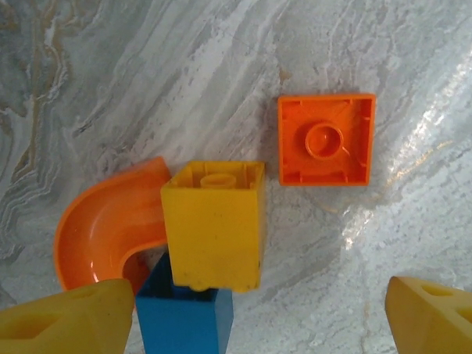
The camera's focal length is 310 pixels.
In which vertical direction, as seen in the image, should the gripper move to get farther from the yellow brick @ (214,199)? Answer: down
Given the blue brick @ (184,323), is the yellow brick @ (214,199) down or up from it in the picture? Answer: up
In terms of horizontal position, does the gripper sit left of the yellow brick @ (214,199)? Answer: No
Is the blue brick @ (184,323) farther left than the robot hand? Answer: Yes
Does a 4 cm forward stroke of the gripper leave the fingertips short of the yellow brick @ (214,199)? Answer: No
